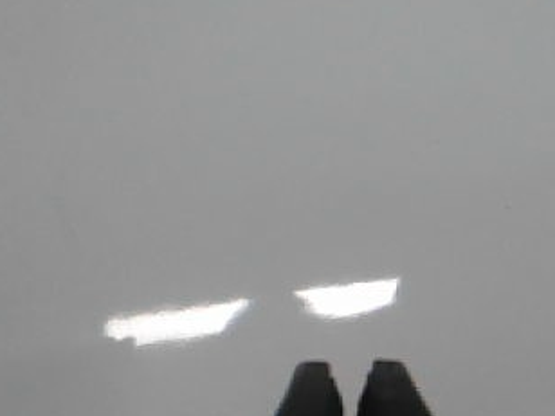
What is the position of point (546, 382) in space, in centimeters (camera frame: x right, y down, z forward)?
(10.5, 6.8, 34.4)

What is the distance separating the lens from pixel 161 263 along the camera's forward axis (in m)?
0.313

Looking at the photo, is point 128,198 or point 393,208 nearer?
point 128,198

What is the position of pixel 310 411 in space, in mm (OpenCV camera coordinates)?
(4, 22, 98)

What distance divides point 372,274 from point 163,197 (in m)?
0.082

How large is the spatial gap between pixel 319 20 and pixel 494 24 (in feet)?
0.247

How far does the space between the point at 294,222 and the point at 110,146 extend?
2.76 inches

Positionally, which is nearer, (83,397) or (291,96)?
(83,397)

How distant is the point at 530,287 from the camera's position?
34.7cm

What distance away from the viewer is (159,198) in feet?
1.036

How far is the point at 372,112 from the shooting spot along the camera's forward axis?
0.338 metres

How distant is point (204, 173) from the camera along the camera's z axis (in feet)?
1.051

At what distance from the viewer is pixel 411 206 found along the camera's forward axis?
33.8cm

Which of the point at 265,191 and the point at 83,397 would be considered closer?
the point at 83,397

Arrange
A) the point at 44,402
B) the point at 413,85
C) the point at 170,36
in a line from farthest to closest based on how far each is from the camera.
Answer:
1. the point at 413,85
2. the point at 170,36
3. the point at 44,402

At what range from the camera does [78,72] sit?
314mm

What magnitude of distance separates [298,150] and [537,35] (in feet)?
0.383

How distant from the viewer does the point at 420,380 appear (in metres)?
0.331

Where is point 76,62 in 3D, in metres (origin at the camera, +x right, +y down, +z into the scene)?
(-0.069, -0.051, 0.314)

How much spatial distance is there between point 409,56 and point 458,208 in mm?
63

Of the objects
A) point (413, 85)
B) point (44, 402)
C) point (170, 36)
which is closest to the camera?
point (44, 402)

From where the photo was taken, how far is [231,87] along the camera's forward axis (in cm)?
32.6

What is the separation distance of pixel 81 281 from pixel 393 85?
13.7cm
